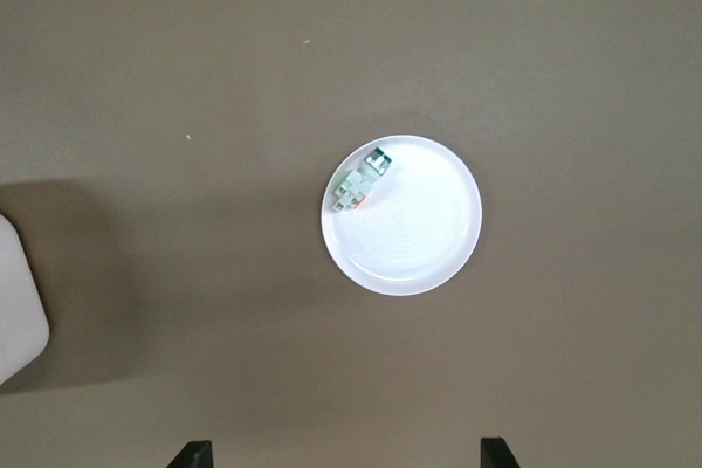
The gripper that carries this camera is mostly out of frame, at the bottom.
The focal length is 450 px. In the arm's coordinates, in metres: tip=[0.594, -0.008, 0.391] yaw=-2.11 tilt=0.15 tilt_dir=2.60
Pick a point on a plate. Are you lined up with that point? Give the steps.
Plate: pixel (401, 245)
Going straight down, the gripper lands at: (364, 246)
Error right in the image: about 0.045 m
Error up in the image: about 0.001 m
Image right, in the arm's axes = (cos(yaw), sin(yaw)) = (cos(-2.11), sin(-2.11)) = (-0.513, -0.858)
Image up, in the arm's axes = (-sin(yaw), cos(yaw)) = (0.858, -0.513)
Move = error right * image right + error up * image up = 0.045 * (-0.513, -0.858) + 0.001 * (0.858, -0.513) = (-0.022, -0.039) m
New position = tip + move = (0.594, -0.008) + (-0.022, -0.039) = (0.572, -0.047) m
Length of the move = sqrt((-0.022)^2 + (-0.039)^2) = 0.045 m
Lined up (within 0.02 m)? 0.045 >= 0.02, so no
